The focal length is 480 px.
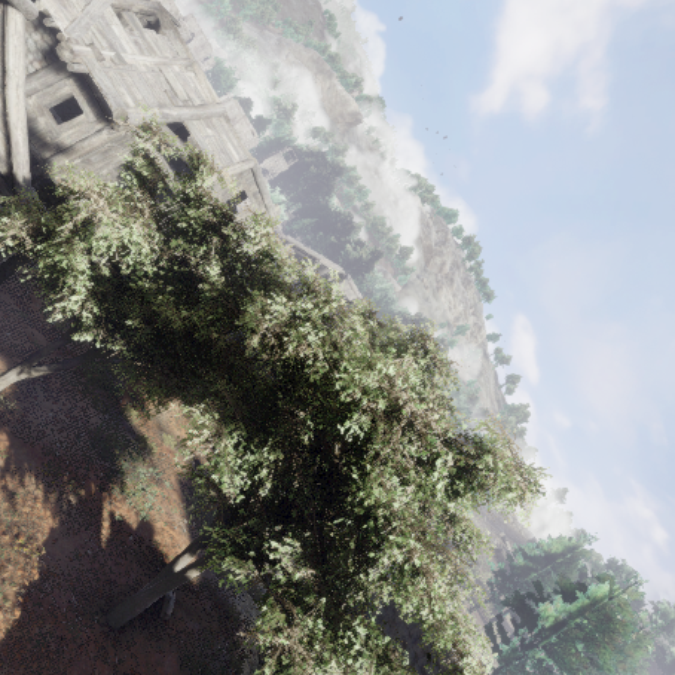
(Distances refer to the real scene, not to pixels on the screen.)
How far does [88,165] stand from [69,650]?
14458mm

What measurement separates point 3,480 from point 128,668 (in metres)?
4.35

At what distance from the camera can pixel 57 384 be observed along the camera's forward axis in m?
14.4

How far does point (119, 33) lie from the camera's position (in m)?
15.9

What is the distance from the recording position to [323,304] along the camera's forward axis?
8.88 m

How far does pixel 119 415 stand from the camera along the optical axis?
1632 cm

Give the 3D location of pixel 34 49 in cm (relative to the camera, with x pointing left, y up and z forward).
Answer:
(927, 889, 1420)

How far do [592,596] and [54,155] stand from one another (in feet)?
97.7

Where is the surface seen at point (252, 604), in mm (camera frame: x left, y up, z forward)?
(2480, -7710, 14627)

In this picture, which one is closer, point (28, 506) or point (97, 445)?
point (28, 506)

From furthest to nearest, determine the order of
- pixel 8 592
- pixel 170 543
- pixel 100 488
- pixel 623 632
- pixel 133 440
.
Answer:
pixel 623 632, pixel 133 440, pixel 170 543, pixel 100 488, pixel 8 592

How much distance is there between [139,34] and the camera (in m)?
16.8

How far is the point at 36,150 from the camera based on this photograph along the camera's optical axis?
14.8m

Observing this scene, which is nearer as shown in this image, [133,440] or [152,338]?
[152,338]

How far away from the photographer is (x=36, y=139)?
1484 cm

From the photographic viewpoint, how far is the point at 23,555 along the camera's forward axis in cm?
918

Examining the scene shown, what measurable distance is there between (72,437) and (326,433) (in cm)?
713

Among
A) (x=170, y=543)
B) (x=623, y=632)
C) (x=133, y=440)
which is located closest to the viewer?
(x=170, y=543)

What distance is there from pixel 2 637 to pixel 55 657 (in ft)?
3.23

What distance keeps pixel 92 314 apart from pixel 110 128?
8650mm

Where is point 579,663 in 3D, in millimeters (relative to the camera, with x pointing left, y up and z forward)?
(-11300, -15068, 23131)

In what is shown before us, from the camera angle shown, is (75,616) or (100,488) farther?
(100,488)

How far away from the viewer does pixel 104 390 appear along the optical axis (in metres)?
16.4
